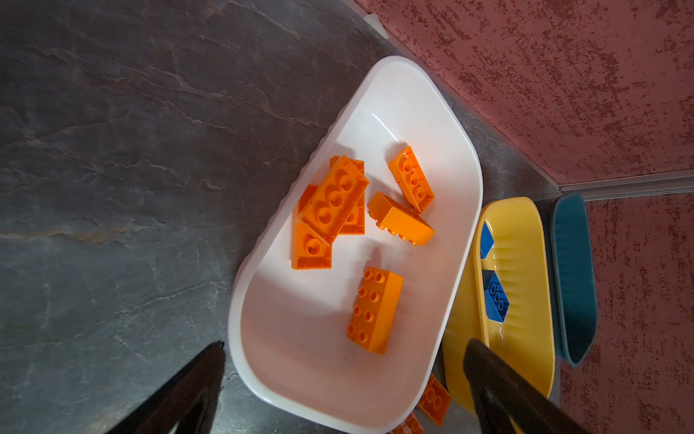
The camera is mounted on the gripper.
Q1. Which of these two is farther away from the gripper's fingertips: the orange brick @ (406, 167) or the yellow tub @ (521, 339)?
A1. The yellow tub.

Q2. Is the orange lego @ (369, 326) situated farther than 93 mm from the tips of the gripper's fingers, straight-line? Write 1 for yes and 0 for no.
A2. 1

Q3. Advancing 40 mm: do the gripper fingertips stop short of the white container @ (352, 389)? Write 1 for yes and 0 for no.
A3. 1

Q4. To get to the yellow tub @ (521, 339) in this view, which way must the white container @ (352, 389) slide, left or right?
A4. Right.

Q5. From the white container @ (352, 389), which vertical direction in the image leads to the orange brick @ (406, 167)? Say up or down.
A5. Up.

